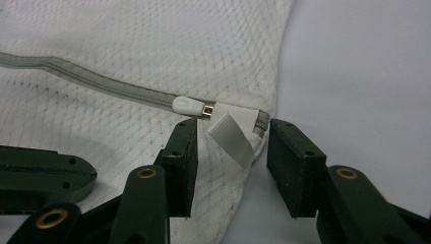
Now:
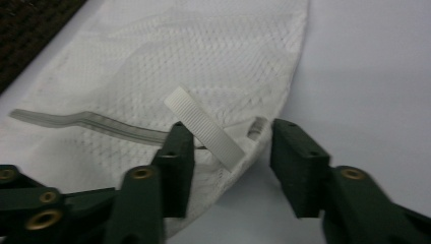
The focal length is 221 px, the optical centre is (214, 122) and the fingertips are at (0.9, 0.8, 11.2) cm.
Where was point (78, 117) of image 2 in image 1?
[42, 61]
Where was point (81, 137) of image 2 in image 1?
[45, 83]
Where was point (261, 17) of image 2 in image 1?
out of view
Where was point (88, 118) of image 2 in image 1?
[56, 63]
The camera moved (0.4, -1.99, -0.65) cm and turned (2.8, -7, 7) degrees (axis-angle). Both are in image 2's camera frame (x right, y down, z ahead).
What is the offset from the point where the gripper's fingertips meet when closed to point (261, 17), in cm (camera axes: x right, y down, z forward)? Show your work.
In image 1: out of view, so can't triangulate
Depth by eye ~ 19.3 cm
Right of the camera = (x - centre x) * depth / focal length = (261 - 214) * 19.3 / 221 = 4.1 cm
Down from the camera = (y - centre y) * depth / focal length = (17 - 122) * 19.3 / 221 = -9.2 cm
From the fingertips = (right, down, depth) - fingertips = (4.1, -9.2, 19.3) - (0.9, 0.8, 11.2) = (3.2, -10.0, 8.1) cm
Is that point where the fingertips would close? no
